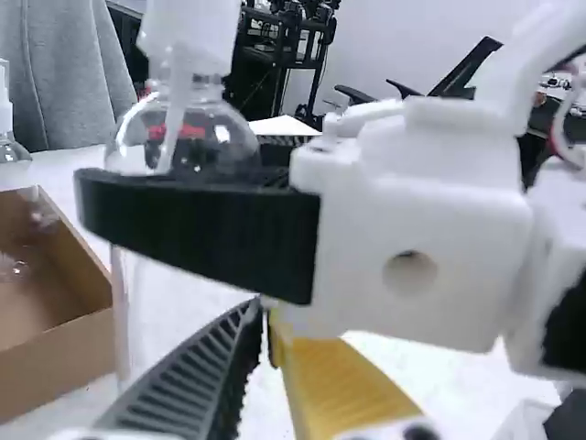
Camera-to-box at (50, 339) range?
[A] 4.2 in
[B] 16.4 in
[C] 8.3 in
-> [C]
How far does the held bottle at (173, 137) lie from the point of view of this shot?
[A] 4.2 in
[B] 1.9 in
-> [A]
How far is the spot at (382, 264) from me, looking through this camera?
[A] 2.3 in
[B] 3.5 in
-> [B]
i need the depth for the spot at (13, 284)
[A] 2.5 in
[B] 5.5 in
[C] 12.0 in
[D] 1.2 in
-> [C]
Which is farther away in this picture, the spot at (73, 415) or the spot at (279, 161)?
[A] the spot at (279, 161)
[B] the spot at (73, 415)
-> [B]
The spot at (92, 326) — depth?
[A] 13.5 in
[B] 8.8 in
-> [B]
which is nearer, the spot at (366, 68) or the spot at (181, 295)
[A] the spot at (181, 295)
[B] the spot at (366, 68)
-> [A]
